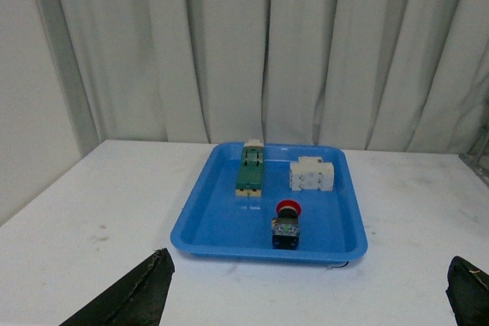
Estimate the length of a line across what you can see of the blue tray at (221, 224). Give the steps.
Real size ≈ 25.9 cm
Opposite edges: (189, 196), (357, 207)
Apparent size = √((357 - 189)² + (207 - 196)²) = 168 px
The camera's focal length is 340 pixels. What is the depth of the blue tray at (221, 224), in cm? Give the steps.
Depth = focal length × real size / apparent size = 340 × 25.9 / 168 = 52.4 cm
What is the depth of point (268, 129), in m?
0.715
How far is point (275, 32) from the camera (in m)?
0.605
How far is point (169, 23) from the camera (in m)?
0.608
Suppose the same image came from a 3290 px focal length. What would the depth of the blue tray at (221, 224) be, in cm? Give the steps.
Depth = focal length × real size / apparent size = 3290 × 25.9 / 168 = 507.2 cm
